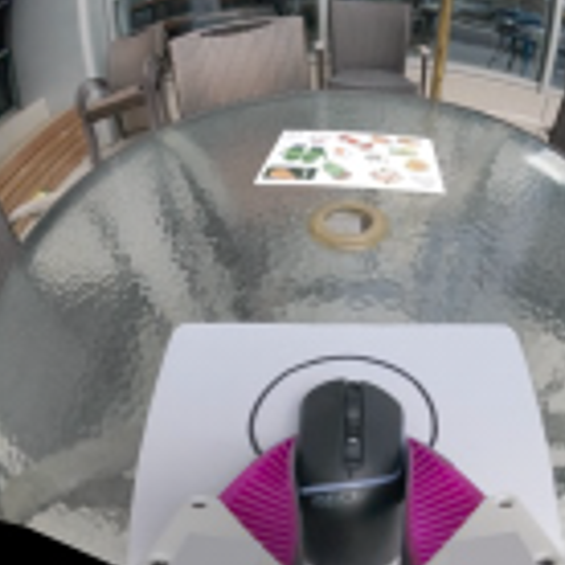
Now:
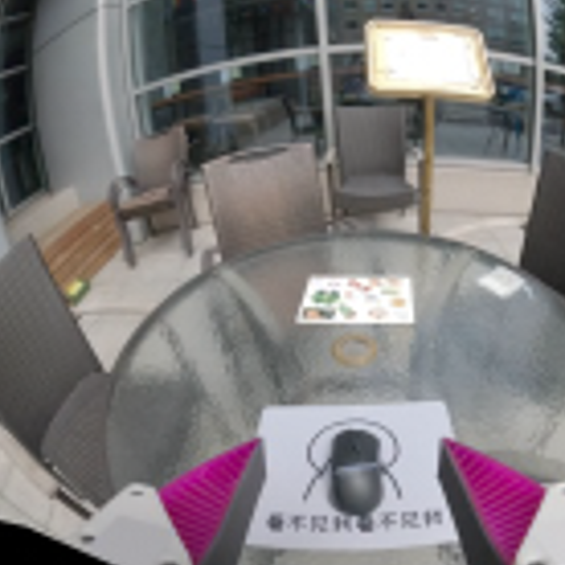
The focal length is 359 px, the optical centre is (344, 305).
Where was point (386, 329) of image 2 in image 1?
[400, 198]
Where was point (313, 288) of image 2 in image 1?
[285, 143]
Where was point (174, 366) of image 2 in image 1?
[69, 258]
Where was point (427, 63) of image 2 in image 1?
out of view
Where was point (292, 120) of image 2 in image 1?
[282, 15]
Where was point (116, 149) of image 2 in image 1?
[89, 53]
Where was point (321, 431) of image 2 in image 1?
[279, 373]
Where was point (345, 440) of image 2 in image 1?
[330, 401]
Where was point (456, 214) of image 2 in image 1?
hidden
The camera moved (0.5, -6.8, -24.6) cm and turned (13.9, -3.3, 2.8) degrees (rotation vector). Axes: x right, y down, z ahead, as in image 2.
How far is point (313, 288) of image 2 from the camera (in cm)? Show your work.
In image 1: (285, 143)
Lens distortion: too large to triangulate
Depth ≈ 75.4 cm
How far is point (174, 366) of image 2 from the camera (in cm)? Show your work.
In image 1: (69, 258)
Lens distortion: too large to triangulate
Depth ≈ 58.7 cm
